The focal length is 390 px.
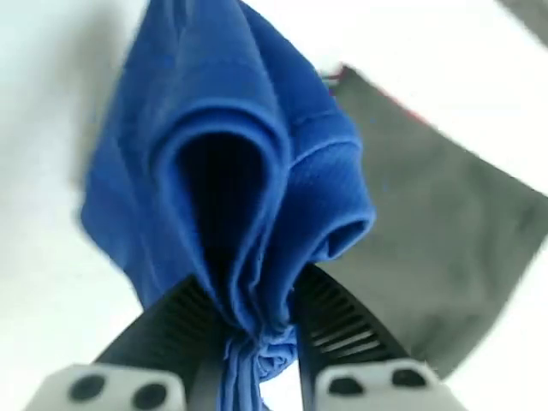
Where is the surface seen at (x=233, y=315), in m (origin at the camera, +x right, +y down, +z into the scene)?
(-0.014, 0.031, 0.109)

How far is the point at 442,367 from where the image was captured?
1.012 feet

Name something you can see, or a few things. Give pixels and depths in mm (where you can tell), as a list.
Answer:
- blue shirt (231, 163)
- dark green shirt (437, 240): 296 mm

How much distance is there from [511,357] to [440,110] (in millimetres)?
220

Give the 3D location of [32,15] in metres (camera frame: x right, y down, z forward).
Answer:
(-0.139, -0.105, 0.212)

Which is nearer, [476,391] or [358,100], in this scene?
[358,100]

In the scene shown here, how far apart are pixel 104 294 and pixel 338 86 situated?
0.659 feet

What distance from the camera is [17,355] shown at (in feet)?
0.73

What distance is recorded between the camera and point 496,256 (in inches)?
12.43

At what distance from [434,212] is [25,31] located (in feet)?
0.95

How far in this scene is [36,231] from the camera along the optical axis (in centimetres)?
22.2

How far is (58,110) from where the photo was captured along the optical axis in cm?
22.0

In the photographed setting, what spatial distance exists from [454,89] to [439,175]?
0.07 metres

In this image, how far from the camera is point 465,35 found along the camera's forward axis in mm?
289

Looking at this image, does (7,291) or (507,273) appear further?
(507,273)

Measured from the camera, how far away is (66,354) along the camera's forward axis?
0.23 m

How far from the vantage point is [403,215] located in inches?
11.28
